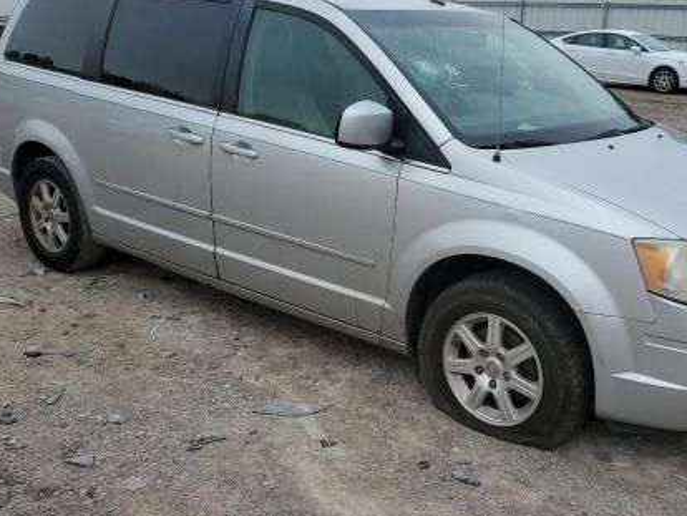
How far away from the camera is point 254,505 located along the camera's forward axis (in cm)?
322

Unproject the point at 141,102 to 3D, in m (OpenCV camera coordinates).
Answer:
(-1.09, -0.84, 4.78)

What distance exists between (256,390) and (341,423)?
51cm

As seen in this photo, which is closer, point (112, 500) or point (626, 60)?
point (112, 500)

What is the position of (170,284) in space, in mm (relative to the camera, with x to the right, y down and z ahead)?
(-1082, 165, 5554)

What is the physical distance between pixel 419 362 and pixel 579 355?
0.80 metres

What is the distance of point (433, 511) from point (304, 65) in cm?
213

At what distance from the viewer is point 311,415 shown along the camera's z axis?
3.89 metres

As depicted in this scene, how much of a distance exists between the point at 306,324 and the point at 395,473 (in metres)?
1.57

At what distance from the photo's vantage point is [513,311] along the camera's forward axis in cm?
337

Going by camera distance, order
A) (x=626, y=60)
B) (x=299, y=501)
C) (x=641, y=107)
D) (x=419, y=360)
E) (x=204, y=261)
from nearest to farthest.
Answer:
(x=299, y=501) → (x=419, y=360) → (x=204, y=261) → (x=641, y=107) → (x=626, y=60)

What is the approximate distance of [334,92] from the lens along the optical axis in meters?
3.99

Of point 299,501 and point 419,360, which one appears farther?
point 419,360

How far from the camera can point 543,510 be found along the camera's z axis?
3.18 meters

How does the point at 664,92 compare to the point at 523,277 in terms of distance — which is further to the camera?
the point at 664,92

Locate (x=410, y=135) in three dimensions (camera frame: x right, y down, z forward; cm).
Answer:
(29, -52, 367)

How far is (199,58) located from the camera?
4.54 meters

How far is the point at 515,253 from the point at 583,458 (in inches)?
35.9

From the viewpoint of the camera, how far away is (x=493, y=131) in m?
3.73

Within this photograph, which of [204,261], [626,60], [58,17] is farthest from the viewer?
[626,60]

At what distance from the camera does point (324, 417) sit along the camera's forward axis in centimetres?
388

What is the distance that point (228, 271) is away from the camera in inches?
179

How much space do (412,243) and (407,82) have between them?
2.31 ft
